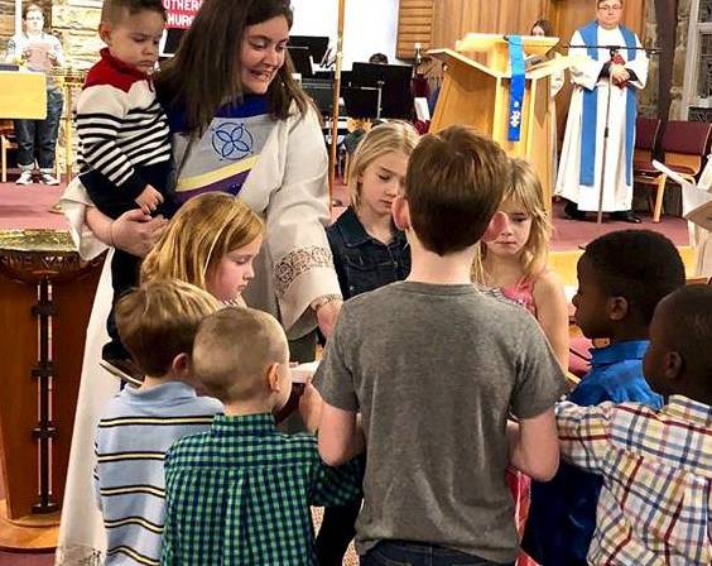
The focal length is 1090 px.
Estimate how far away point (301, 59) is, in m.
10.570
